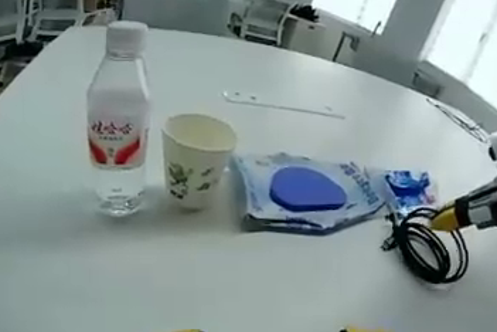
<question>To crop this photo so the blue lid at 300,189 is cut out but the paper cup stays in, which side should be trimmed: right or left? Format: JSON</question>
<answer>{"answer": "right"}</answer>
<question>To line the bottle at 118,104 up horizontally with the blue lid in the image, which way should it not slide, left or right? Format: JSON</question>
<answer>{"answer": "left"}</answer>
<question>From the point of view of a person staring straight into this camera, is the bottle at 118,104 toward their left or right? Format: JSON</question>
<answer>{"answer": "right"}</answer>
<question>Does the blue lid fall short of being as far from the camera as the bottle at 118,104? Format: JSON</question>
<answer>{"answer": "no"}</answer>
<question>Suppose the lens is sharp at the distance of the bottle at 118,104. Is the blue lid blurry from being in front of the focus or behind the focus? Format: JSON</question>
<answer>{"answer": "behind the focus"}</answer>
